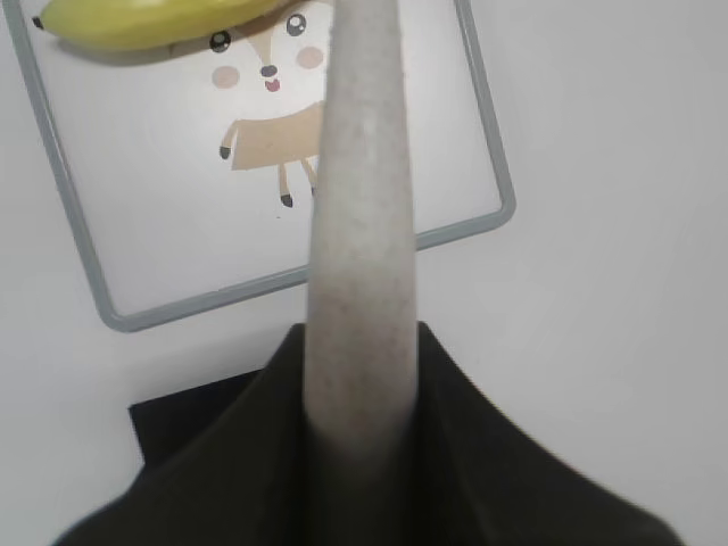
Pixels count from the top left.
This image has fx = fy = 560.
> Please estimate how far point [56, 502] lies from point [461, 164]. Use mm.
Roughly 275 mm.
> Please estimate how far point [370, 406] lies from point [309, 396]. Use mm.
Roughly 11 mm.
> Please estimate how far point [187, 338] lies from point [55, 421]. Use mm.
Roughly 78 mm.
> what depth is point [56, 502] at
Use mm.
The camera is 292 mm from point [56, 502].
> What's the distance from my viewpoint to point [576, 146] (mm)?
The depth is 305 mm.
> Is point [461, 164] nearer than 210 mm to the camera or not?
no
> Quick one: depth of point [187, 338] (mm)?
It's 292 mm away.
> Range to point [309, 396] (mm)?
Roughly 90 mm from the viewpoint.
